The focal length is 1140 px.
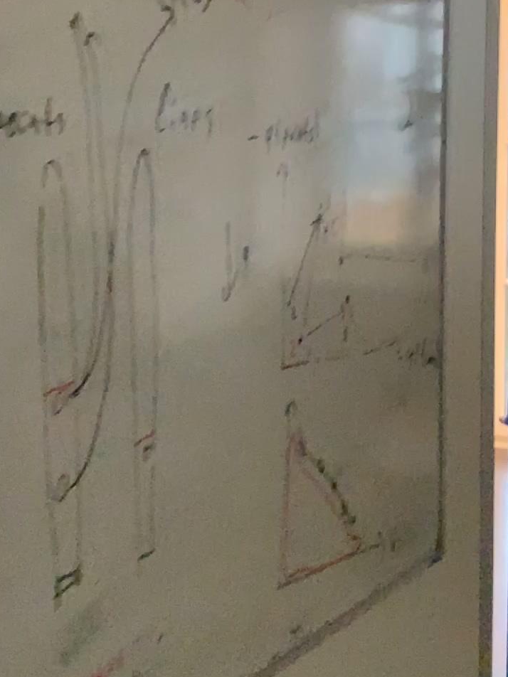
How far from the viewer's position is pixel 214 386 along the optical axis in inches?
32.6

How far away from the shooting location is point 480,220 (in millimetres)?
1241

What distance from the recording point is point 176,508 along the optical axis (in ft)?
2.64

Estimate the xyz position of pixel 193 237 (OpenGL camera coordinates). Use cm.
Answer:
(-4, 7, -79)

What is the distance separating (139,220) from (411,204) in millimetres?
409

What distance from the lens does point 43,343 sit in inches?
26.3

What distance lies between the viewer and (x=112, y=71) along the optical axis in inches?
27.3

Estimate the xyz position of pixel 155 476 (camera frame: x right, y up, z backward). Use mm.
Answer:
(-67, -92, -779)

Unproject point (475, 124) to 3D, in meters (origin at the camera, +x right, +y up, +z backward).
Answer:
(0.24, 0.23, -1.21)

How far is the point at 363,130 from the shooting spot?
98cm

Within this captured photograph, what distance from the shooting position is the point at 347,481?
102 cm

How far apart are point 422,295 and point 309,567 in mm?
289

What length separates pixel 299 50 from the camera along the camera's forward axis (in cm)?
88

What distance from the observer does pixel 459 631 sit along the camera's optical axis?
1290 millimetres
